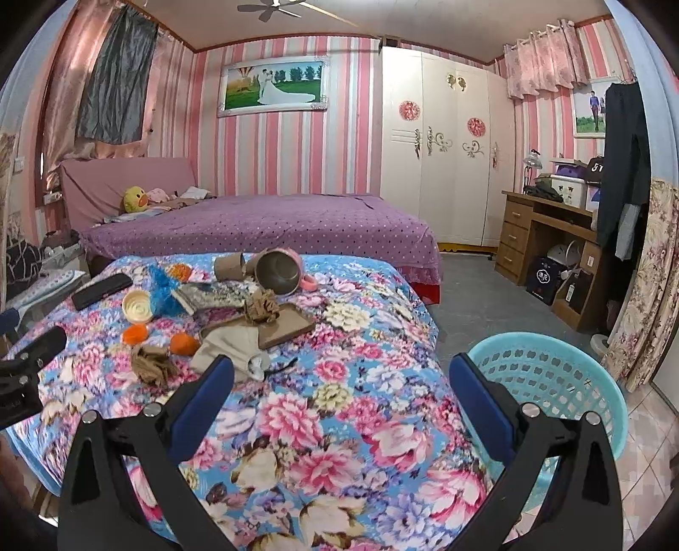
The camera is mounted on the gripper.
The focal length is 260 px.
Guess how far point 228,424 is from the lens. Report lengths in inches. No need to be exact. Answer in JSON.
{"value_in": 7}
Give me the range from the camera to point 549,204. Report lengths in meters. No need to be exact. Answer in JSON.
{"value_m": 1.38}
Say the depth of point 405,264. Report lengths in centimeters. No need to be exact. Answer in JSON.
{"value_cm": 114}
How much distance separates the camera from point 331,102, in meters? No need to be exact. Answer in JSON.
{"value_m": 2.53}
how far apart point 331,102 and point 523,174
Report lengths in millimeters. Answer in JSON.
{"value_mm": 2317}
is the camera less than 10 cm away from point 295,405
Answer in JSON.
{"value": false}
